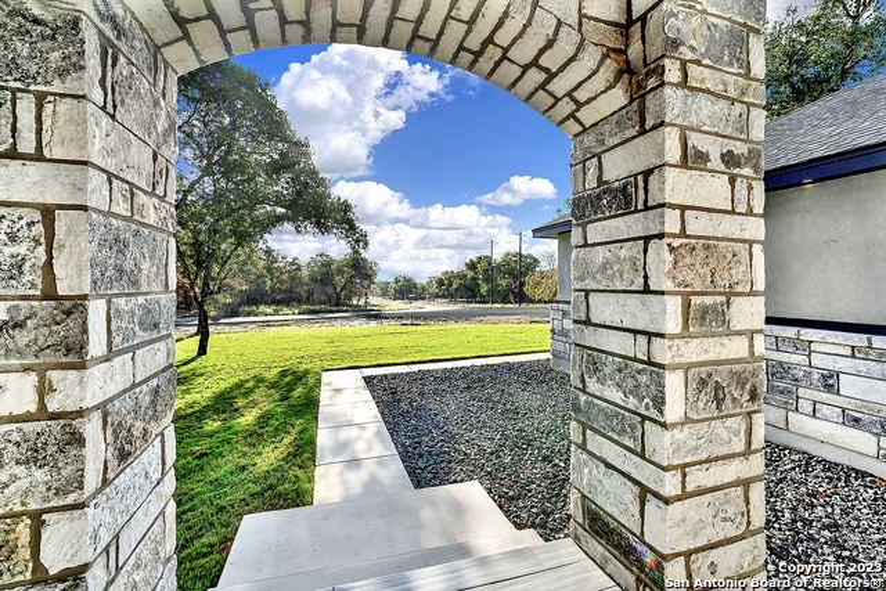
Depth of the concrete slab seen at (360, 479) from the viewer? Write numbers in words. -> four hundred sixty-six centimetres
